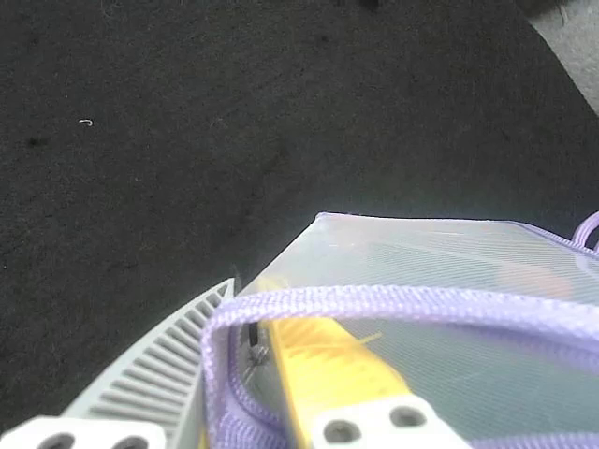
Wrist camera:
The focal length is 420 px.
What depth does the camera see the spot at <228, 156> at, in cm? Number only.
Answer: 26.7
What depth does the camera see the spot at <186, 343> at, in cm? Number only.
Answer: 10.0
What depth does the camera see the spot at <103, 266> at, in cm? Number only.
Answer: 25.1
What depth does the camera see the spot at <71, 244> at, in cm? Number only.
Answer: 25.1
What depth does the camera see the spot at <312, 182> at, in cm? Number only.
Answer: 27.1
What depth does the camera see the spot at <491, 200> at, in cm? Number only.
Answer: 28.5
